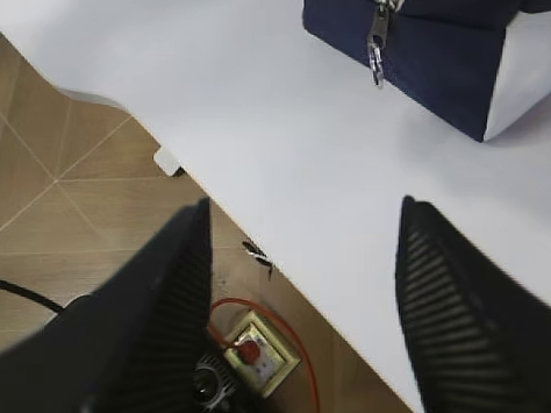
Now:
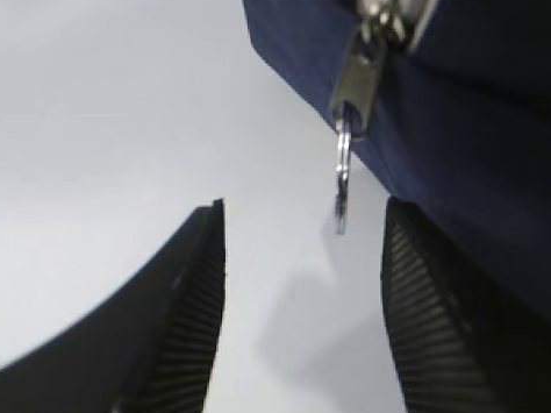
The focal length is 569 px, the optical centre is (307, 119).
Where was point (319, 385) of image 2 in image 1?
[379, 178]
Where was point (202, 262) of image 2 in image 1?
on the gripper
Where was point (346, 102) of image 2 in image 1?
[375, 36]
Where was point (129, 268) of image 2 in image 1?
[270, 151]
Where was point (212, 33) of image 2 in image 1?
[270, 25]
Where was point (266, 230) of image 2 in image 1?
[333, 118]
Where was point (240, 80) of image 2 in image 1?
[295, 47]
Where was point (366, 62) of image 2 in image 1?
[382, 18]
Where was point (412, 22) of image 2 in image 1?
[396, 1]
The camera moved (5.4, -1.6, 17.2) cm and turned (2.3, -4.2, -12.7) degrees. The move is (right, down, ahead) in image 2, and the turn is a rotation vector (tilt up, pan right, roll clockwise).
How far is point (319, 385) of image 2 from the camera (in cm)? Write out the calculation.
In image 1: (379, 178)
Lens distortion: small
Corrected for the turn = (379, 178) rotated by (-2.3, 4.2, 12.7) degrees = (404, 221)
Shift in y = 221 - 385 = -164 px
Pixels from centre = 221 - 119 = 102 px
Depth = (focal length · move down - pixels from centre · move ahead) / shift = (569 · (-1.6) - 102 · 17.2) / (-164) = (-910.4 - 1754.4) / (-164) = -2664.8 / (-164) = 16.2 cm
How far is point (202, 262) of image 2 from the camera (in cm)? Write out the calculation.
In image 1: it moves with the camera, so can't triangulate
Depth by eye ≈ 9.6 cm
